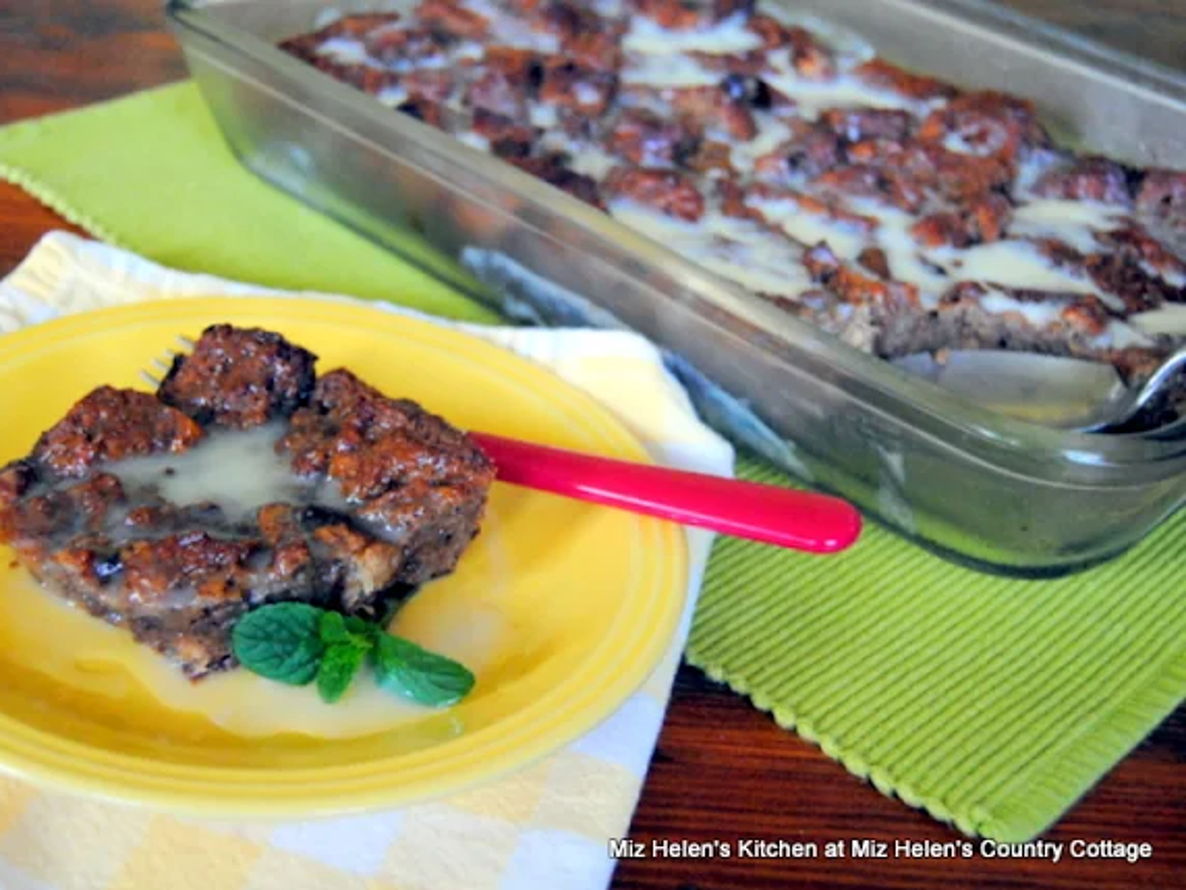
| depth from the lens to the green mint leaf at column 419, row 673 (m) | 0.40 |
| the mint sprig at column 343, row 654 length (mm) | 48 |
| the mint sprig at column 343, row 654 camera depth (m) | 0.40 |
